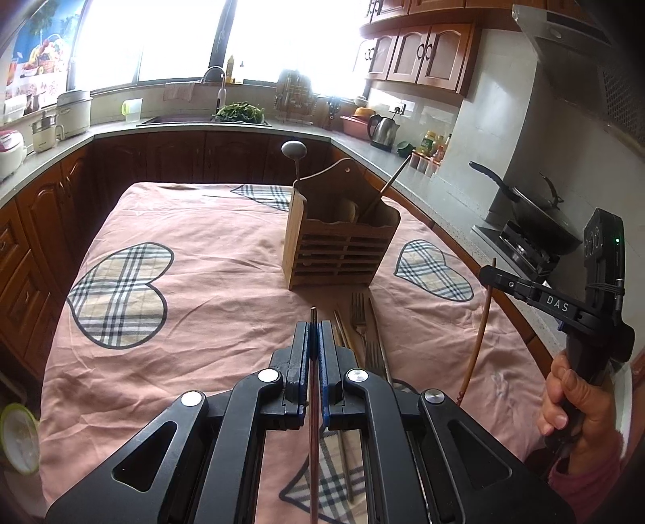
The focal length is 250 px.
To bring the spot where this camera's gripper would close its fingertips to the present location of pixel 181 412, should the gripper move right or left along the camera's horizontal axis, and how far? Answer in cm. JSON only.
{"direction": "left", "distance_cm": 3.6}

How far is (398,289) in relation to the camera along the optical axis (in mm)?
418

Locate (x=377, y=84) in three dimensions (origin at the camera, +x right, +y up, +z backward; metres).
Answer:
(0.570, 1.530, -1.650)

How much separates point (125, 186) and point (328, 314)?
143.0cm

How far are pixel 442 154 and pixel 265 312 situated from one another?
1272 mm

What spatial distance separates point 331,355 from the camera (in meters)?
0.090

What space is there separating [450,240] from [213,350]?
0.642 m

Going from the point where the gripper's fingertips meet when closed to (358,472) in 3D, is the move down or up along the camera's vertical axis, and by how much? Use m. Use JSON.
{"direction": "down", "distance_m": 0.168}

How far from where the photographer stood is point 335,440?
0.666 feet

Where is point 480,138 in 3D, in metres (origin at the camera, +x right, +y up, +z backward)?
(0.693, 0.511, -0.741)

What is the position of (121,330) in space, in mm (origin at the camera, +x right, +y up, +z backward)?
(-226, -80, -228)

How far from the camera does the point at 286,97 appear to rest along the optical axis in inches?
54.90

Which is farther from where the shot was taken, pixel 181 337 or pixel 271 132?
pixel 271 132

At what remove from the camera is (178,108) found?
1328mm

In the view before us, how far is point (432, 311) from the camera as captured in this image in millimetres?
384

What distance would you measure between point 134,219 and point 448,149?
1186 mm

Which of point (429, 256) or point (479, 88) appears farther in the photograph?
point (479, 88)

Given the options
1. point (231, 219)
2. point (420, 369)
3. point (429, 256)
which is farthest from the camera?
point (429, 256)

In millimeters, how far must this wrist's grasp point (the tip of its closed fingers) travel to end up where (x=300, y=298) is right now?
221

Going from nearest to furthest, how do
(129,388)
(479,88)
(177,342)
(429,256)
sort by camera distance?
(129,388) → (177,342) → (429,256) → (479,88)

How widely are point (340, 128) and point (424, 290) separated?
1.655 metres

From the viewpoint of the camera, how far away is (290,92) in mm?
1382

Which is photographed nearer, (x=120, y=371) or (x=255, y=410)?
(x=255, y=410)

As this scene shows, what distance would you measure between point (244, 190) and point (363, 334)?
458 millimetres

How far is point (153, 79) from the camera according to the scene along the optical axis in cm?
123.5

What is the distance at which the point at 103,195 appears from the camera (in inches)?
41.89

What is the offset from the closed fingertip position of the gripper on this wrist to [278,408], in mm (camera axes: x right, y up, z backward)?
(-9, -9, 65)
